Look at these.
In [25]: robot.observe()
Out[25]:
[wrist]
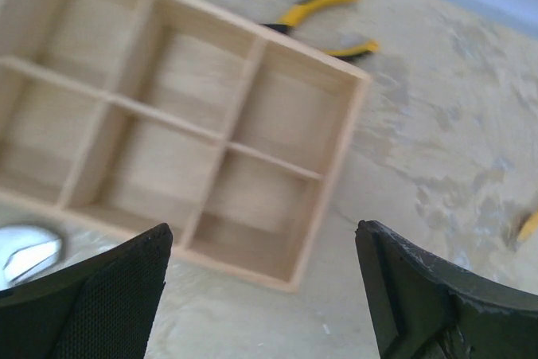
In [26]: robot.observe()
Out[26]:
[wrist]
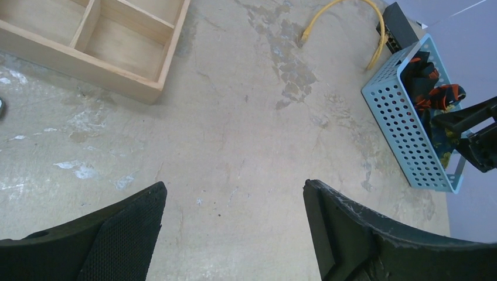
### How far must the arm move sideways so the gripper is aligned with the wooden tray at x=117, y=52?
left by 142 millimetres

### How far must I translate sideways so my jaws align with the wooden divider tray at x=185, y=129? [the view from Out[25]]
left by 72 millimetres

